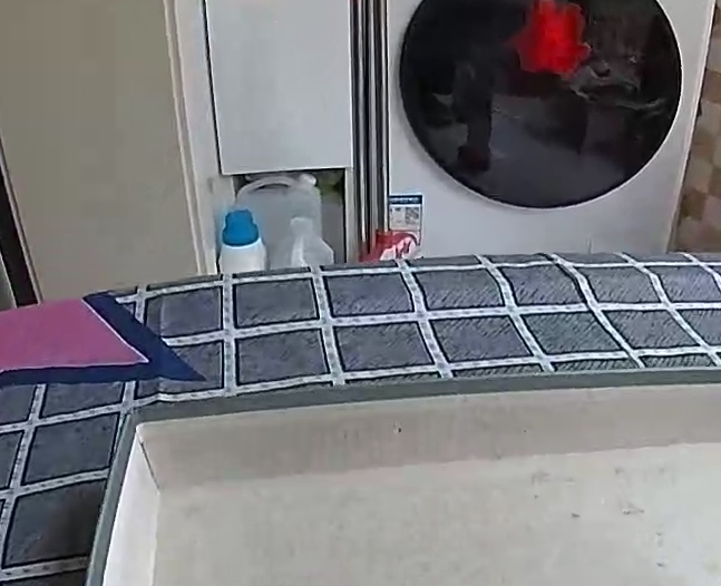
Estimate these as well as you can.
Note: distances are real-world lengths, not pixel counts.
- For the log: distance between pixel (36, 16) and pixel (445, 106)?
- ~65.3 centimeters
- pixel (445, 106) further than 200 centimeters from cam
Write 1 for yes and 0 for no.
- 0
- Nearer to camera: pixel (26, 15), or pixel (341, 364)?
- pixel (341, 364)
